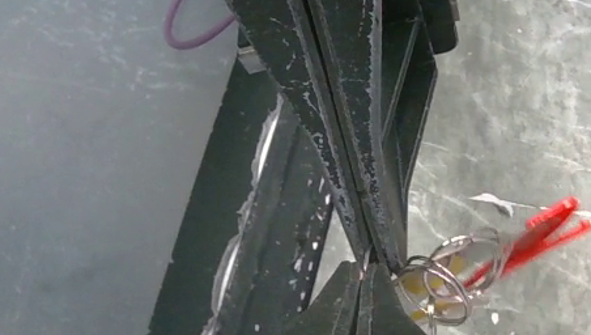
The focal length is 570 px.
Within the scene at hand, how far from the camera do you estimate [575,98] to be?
1.350ft

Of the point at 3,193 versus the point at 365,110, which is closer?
the point at 365,110

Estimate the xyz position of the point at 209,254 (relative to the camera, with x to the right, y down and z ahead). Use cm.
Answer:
(-6.5, 6.8, 45.4)

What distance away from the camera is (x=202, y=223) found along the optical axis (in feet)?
1.533

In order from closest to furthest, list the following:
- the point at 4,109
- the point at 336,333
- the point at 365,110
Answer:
the point at 336,333 < the point at 365,110 < the point at 4,109

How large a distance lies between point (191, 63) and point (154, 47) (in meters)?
0.046

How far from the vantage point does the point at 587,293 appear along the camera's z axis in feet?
1.164

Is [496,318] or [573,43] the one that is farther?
[573,43]

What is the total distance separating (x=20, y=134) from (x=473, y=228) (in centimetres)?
42.4

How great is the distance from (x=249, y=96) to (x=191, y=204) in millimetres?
105

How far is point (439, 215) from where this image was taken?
1.347ft

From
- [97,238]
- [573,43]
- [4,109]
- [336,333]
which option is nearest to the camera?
[336,333]

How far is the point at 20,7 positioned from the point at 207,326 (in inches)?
16.12

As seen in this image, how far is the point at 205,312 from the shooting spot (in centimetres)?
43.6

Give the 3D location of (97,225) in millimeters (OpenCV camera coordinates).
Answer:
(-162, 50, 501)

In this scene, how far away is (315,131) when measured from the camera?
154 millimetres

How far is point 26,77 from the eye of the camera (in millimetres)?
597

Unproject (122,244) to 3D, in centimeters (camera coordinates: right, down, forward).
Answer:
(-13.9, 6.3, 48.6)

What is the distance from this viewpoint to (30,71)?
1.966ft

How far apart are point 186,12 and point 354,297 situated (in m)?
0.494

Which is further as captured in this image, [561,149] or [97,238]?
[97,238]

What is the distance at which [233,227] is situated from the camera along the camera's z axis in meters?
0.458

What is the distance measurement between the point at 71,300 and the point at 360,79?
0.408 metres
